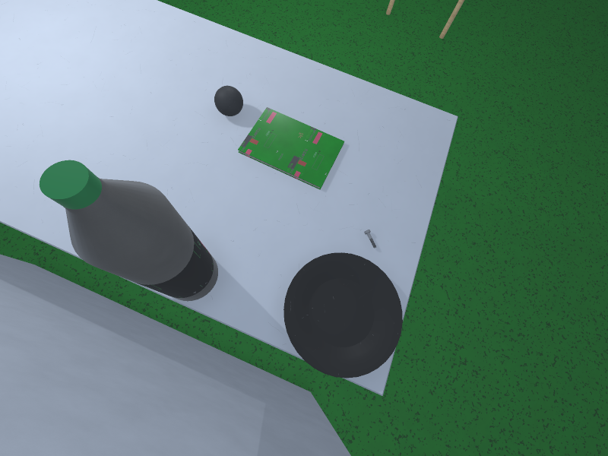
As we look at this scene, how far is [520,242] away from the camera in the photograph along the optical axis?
4.512 feet

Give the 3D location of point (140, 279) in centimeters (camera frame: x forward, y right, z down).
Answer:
(29.4, -16.6, 5.2)

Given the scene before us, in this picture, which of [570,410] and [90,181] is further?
[570,410]

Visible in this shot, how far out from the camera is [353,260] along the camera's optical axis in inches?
19.61

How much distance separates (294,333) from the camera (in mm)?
448

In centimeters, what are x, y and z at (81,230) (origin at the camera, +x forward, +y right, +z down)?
(22.2, -17.1, 0.2)

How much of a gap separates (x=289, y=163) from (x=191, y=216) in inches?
8.24

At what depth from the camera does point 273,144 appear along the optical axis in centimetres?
57.8

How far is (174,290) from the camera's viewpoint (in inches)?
14.69

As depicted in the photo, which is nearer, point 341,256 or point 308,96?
point 341,256

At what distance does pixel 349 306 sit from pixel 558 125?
6.492ft

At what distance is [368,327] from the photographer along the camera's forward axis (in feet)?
1.554

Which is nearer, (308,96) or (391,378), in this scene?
(308,96)

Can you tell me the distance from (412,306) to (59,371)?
3.847ft

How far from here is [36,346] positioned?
1.159 feet

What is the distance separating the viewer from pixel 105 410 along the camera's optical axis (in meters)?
0.277

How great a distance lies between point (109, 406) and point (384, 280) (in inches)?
15.68
